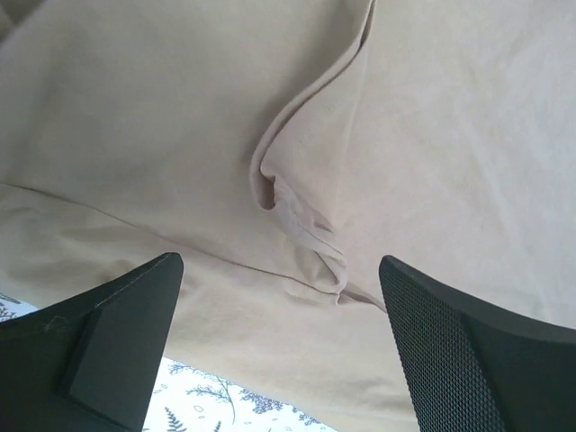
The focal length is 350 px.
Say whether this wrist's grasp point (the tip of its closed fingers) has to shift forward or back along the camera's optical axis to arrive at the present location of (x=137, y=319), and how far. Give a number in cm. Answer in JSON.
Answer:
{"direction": "back", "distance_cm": 4.4}

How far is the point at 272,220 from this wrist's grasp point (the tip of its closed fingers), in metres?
0.050

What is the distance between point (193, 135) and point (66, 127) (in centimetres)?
5.3

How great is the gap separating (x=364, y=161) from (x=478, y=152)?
0.266ft

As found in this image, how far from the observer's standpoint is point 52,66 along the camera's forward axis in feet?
0.458

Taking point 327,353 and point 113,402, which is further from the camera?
point 327,353

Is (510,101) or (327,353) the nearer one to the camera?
(510,101)

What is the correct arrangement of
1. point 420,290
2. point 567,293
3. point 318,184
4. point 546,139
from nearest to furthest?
1. point 420,290
2. point 318,184
3. point 546,139
4. point 567,293

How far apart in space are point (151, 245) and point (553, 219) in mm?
291

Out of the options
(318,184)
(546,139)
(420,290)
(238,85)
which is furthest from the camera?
(546,139)

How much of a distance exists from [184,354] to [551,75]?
0.928ft

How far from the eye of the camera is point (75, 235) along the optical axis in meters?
0.169

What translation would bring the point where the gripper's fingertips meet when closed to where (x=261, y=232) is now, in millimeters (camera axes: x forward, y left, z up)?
(49, 10, 11)

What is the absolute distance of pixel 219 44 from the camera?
0.154 metres

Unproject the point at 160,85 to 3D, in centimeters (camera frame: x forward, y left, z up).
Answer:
(15.4, 5.3, 5.9)

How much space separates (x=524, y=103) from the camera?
216 millimetres

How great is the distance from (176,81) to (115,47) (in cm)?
2.7

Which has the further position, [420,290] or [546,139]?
[546,139]

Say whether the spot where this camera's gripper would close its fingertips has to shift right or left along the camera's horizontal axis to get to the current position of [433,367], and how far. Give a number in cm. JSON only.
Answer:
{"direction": "right", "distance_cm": 4.3}

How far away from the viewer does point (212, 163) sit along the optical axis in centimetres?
17.5

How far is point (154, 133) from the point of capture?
0.161m

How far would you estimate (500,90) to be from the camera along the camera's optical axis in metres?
0.207

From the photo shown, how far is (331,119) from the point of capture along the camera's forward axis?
0.601 ft

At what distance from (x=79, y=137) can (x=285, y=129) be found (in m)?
0.094

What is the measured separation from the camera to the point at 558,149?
0.240 metres

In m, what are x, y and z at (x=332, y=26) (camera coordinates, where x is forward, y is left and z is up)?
(0.164, -0.024, 0.091)

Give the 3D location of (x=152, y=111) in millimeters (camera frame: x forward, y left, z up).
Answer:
(157, 57, 48)
